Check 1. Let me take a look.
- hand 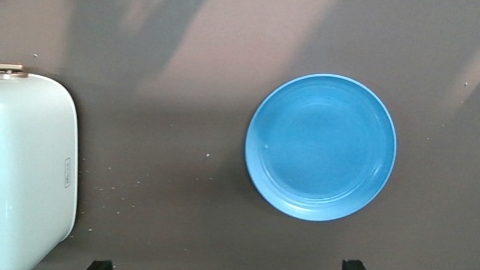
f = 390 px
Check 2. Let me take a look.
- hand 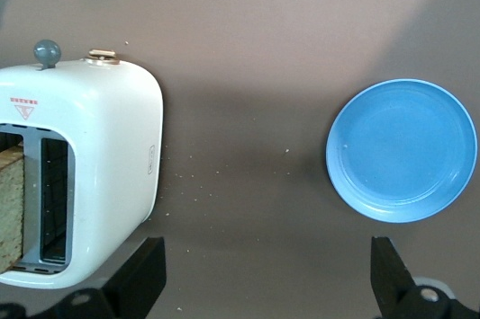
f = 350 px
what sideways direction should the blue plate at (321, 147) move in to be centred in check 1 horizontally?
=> Left
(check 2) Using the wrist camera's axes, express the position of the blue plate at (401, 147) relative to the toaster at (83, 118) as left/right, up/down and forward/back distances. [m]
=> Right: 0.339 meters, down: 0.042 meters, forward: 0.165 meters
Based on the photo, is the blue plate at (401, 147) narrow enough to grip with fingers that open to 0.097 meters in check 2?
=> No
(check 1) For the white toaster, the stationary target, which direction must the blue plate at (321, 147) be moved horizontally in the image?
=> Left
